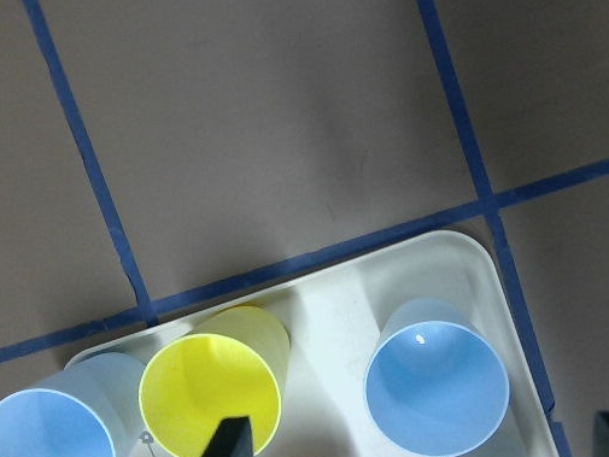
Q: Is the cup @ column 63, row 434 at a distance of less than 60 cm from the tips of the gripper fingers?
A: Yes.
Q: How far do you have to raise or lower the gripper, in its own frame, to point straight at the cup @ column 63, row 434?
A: 7.8 cm down.
